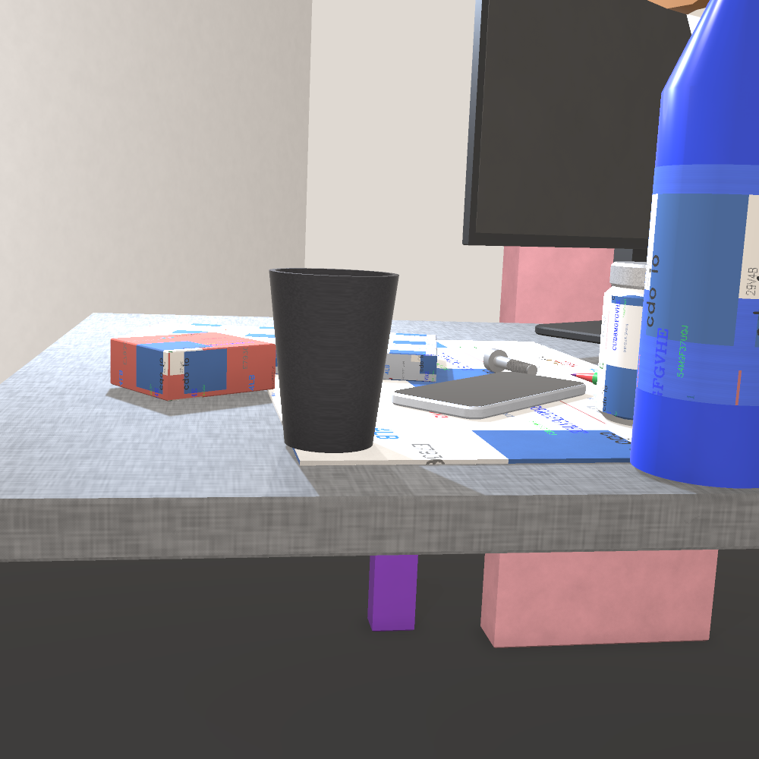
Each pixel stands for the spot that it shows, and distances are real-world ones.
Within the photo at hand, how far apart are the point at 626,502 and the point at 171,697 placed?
1548 millimetres

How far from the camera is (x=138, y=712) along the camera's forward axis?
174.0 centimetres

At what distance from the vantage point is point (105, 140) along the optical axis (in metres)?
3.810

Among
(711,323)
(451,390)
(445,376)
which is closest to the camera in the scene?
(711,323)

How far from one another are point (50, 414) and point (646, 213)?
0.739 meters

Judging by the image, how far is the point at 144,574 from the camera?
2405 mm

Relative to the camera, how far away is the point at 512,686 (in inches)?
74.70

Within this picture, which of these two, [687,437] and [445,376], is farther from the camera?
[445,376]

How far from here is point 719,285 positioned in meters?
0.440

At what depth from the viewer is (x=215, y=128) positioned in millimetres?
4583

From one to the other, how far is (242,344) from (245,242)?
14.513ft

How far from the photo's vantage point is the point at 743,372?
0.444 m

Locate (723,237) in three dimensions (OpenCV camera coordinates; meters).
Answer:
(0.158, -0.065, 0.437)

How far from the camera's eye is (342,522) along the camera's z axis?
421 millimetres

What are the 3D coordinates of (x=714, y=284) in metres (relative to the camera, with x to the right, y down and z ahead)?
(0.155, -0.044, 0.441)

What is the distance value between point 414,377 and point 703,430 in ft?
0.977

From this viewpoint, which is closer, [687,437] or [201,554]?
[201,554]

